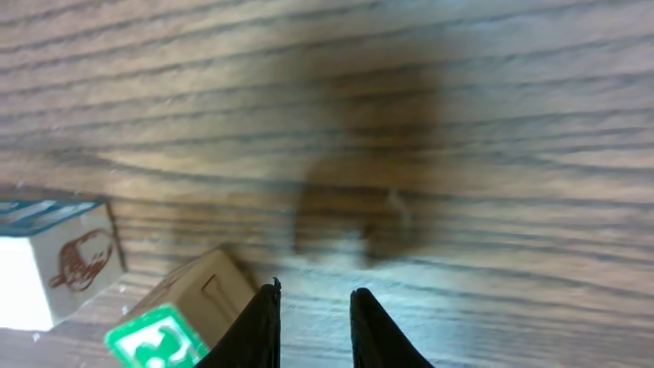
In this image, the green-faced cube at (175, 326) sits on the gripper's left.
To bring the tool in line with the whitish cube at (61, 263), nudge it left.
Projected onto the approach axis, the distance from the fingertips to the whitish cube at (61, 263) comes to 0.9 cm.
